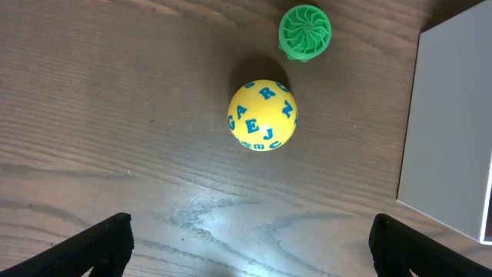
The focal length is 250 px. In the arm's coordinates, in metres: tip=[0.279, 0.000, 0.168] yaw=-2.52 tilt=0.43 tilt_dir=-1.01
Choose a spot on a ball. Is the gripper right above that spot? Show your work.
Ball: at (262, 115)
Going straight down, the gripper lands at: (241, 164)
Offset right in the image: about 0.016 m
Offset up in the image: about 0.050 m
Image right, in the arm's axes = (cos(yaw), sin(yaw)) = (cos(-2.52), sin(-2.52)) = (-0.813, -0.582)
Image up, in the arm's axes = (-sin(yaw), cos(yaw)) = (0.582, -0.813)
Move = offset right * image right + offset up * image up = 0.016 * (-0.813, -0.582) + 0.050 * (0.582, -0.813) = (0.016, -0.050) m
Goal = tip + move = (0.279, 0.000) + (0.016, -0.050) = (0.295, -0.050) m
Distance to move = sqrt(0.016^2 + (-0.050)^2) = 0.052 m
Lined up (within 0.02 m)? 0.052 >= 0.02, so no
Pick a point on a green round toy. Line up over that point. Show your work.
Green round toy: at (304, 29)
Going straight down, the gripper lands at: (241, 164)
Offset right in the image: about 0.059 m
Offset up in the image: about 0.136 m
Image right, in the arm's axes = (cos(yaw), sin(yaw)) = (cos(-2.52), sin(-2.52)) = (-0.813, -0.582)
Image up, in the arm's axes = (-sin(yaw), cos(yaw)) = (0.582, -0.813)
Move = offset right * image right + offset up * image up = 0.059 * (-0.813, -0.582) + 0.136 * (0.582, -0.813) = (0.031, -0.145) m
Goal = tip + move = (0.279, 0.000) + (0.031, -0.145) = (0.310, -0.145) m
Distance to move = sqrt(0.031^2 + (-0.145)^2) = 0.148 m
Lined up to begin with (within 0.02 m)? 0.148 >= 0.02, so no
